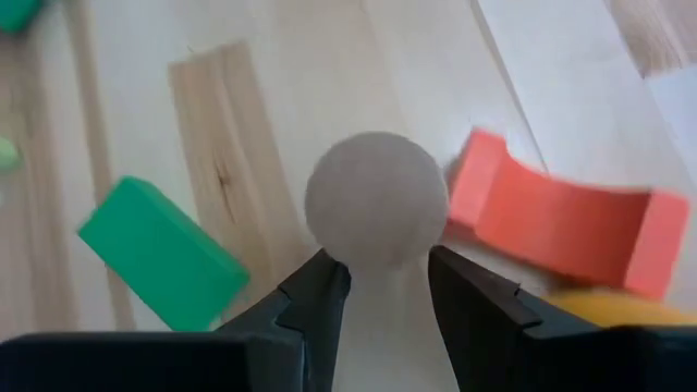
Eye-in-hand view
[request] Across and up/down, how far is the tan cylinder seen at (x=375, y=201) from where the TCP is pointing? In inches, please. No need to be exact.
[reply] 0 to the left, 1 up
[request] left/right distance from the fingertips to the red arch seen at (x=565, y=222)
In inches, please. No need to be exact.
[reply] 2 to the right
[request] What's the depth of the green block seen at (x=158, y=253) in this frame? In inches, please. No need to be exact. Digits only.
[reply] 5
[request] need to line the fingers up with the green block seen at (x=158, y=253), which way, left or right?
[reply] left
